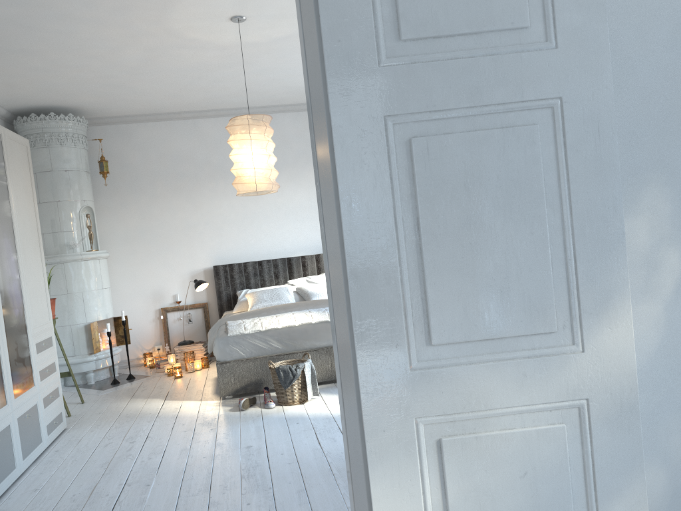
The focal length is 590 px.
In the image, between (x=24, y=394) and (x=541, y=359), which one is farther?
(x=24, y=394)

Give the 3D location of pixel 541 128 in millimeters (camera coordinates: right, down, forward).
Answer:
(472, -324, 1390)

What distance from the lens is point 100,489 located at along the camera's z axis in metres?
3.19

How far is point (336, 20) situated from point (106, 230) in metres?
5.92

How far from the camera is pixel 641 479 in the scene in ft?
4.68

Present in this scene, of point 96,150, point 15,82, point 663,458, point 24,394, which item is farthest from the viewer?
point 96,150

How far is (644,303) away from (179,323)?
5.91 m

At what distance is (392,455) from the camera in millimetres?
1412

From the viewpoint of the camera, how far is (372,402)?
140 cm

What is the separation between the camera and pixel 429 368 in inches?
55.4

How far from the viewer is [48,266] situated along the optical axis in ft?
19.3

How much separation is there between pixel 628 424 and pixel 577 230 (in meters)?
0.48

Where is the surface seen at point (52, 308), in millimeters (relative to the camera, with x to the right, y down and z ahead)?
(-2512, 366, 5137)

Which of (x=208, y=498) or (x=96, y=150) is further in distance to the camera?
(x=96, y=150)

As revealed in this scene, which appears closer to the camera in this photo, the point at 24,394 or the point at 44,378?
the point at 24,394

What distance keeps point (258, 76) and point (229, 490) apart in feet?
12.9

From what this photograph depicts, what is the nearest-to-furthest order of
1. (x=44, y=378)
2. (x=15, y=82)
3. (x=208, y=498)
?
(x=208, y=498)
(x=44, y=378)
(x=15, y=82)

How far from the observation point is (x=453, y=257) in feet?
4.57

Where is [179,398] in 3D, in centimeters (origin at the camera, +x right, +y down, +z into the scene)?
(-137, 113, 504)

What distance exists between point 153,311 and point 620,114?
6029 millimetres

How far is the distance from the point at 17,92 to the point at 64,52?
3.98 ft

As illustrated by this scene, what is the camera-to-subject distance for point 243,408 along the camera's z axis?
4.42 metres

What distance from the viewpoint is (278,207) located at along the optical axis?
6.99 metres
